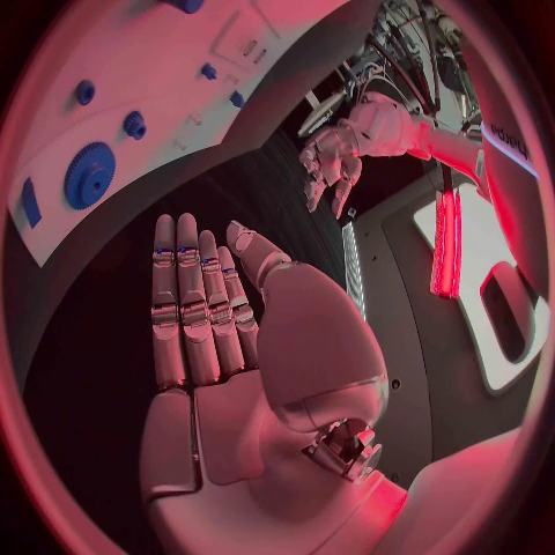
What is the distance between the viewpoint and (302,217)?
1.553 metres

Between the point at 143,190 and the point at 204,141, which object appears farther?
the point at 204,141

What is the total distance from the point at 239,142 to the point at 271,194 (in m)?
0.790

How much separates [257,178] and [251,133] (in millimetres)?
701

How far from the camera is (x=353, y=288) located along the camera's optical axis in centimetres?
184.7

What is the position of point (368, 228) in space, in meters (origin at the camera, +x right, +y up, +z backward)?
(1.648, 0.680, -2.375)

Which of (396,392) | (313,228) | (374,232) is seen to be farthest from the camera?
(374,232)

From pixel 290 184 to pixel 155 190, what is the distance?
1.614 meters

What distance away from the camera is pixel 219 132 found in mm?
276

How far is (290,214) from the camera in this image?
1374 mm

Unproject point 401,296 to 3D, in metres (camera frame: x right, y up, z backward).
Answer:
(1.364, -0.165, -1.327)

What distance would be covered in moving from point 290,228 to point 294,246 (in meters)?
0.149

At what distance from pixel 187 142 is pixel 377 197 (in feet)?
11.126

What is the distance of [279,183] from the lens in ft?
4.598

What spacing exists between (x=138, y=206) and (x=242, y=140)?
14.77 inches

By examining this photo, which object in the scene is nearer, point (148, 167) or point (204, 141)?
point (148, 167)

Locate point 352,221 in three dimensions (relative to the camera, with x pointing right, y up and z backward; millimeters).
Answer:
(1569, 891, -2814)

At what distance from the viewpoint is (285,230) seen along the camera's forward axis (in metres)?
1.195

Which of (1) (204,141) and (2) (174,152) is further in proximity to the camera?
(1) (204,141)

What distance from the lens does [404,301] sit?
1284 millimetres

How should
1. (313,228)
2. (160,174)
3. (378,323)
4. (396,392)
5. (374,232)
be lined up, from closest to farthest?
(160,174)
(396,392)
(378,323)
(313,228)
(374,232)

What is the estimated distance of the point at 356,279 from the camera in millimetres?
1900

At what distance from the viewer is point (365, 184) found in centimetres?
253.0
